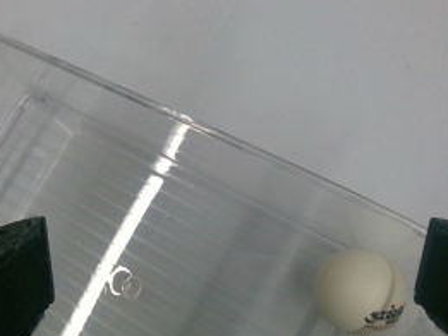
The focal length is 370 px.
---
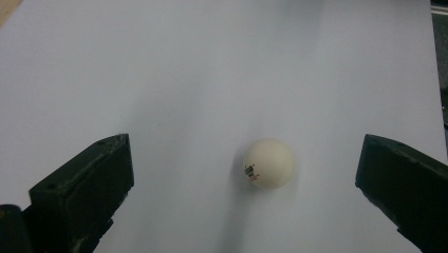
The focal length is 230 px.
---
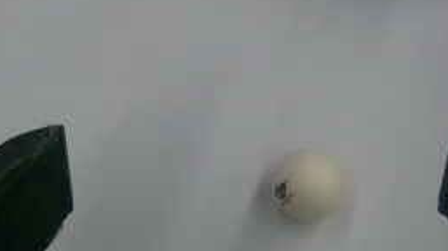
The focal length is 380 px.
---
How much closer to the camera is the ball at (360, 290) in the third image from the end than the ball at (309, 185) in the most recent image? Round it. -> 4 cm
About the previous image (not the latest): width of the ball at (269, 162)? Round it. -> 4 cm
